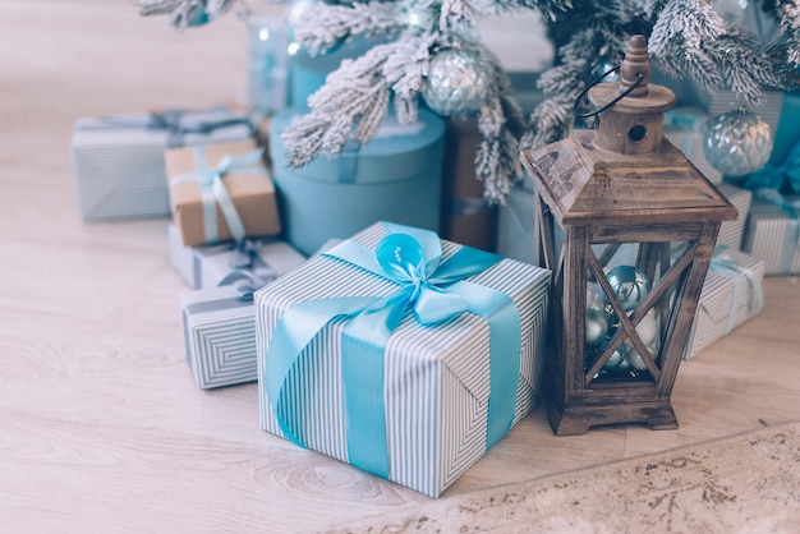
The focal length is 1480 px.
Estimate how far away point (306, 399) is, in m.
1.392
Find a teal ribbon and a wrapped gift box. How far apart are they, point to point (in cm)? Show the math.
Teal ribbon: at (381, 320), depth: about 133.6 cm
Wrapped gift box: at (401, 366), depth: about 131.1 cm
Offset in the image plane: about 4.4 cm
Depth offset = 133.6 - 131.1 = 2.5 cm
Straight-line distance = sqrt(offset in the image plane^2 + depth offset^2) = sqrt(4.4^2 + 2.5^2) = 5.1 cm
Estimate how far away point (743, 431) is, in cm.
145.6
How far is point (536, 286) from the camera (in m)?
1.417
